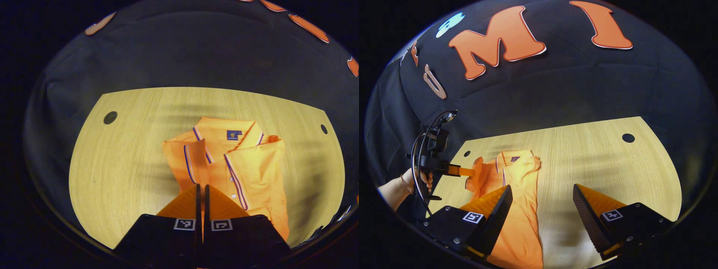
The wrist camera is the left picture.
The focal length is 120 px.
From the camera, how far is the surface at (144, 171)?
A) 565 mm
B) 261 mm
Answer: B)
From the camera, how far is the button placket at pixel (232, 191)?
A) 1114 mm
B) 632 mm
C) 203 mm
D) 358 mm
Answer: C)
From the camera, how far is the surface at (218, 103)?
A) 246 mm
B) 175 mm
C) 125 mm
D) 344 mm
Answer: D)
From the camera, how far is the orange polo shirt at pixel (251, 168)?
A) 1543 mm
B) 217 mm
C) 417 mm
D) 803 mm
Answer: B)
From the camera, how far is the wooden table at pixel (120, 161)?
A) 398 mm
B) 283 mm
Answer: B)
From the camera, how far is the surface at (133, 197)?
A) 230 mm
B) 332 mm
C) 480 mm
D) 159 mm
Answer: A)
